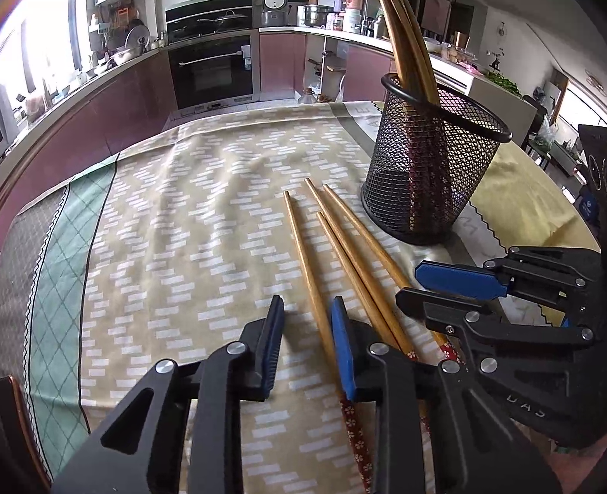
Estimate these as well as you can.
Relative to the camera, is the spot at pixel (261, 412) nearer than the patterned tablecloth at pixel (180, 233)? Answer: Yes
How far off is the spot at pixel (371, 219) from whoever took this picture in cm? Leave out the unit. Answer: 17.0
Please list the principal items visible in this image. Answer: Visible items include wooden chopsticks, a black mesh holder, a patterned tablecloth, black gripper parts, an oven and kitchen counters.
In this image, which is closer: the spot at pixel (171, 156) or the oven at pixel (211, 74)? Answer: spot at pixel (171, 156)
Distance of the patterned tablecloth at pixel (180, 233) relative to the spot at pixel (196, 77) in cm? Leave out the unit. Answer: 228.2
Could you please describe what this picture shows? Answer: The picture shows black gripper jaws over a table in a kitchen, where several wooden chopsticks lie on a patterned cloth beside a black mesh holder containing more of them.
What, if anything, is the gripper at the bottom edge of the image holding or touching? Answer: The gripper does not appear to be holding anything, as its jaws are open above the table.
